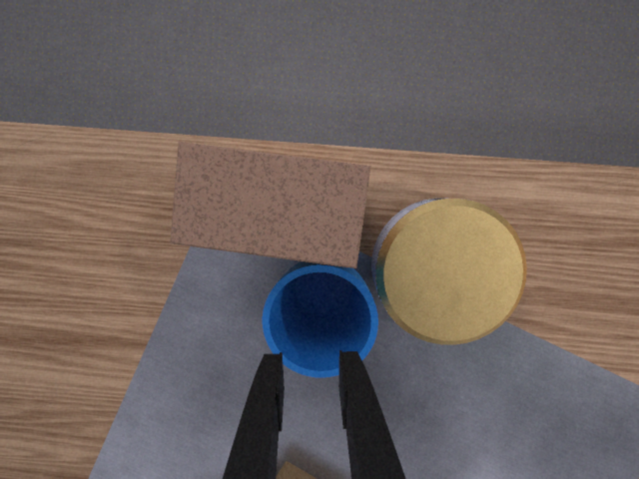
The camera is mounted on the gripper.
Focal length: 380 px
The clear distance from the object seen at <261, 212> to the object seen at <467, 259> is 0.7 inches.
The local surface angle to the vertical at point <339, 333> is 6°.
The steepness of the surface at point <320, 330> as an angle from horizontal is 83°.
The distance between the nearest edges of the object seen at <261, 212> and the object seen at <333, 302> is 0.2 inches.
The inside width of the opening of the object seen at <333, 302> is 1.9 inches.
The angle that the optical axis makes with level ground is 83°.
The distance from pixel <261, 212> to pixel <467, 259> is 4.9 inches.
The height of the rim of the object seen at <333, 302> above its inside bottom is 2.7 inches.
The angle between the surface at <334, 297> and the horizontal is 0°.
